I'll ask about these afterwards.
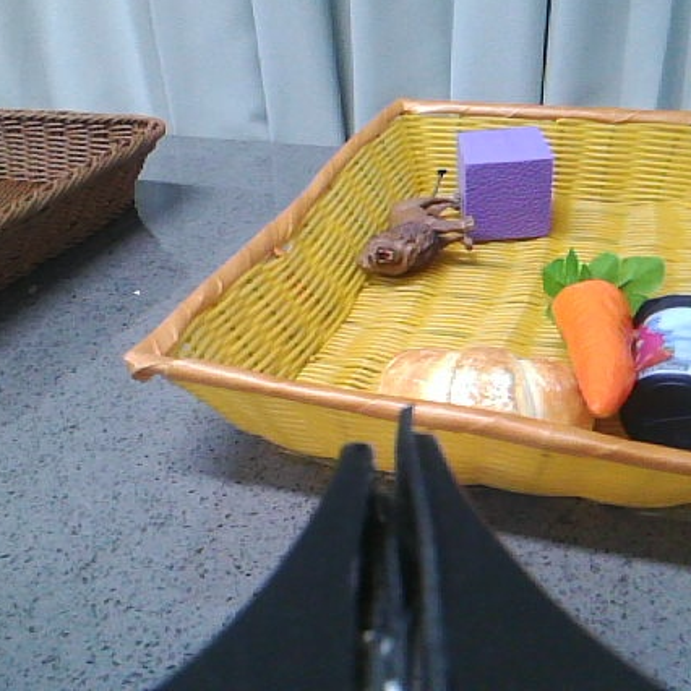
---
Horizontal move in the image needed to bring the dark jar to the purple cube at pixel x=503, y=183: left.
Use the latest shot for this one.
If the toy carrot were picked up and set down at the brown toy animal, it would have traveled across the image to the left.
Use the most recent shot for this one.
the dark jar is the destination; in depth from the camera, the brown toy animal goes closer
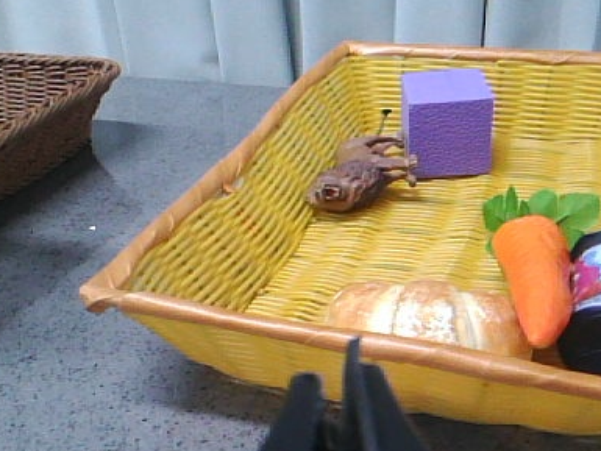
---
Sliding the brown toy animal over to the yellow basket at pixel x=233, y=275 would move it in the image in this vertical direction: down.
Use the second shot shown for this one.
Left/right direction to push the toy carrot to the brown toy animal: left.
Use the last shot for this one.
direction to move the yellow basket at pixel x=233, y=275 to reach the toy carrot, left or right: right
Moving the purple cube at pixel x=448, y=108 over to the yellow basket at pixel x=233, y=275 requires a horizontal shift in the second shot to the left.
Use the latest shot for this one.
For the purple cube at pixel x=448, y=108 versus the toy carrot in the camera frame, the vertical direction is up.
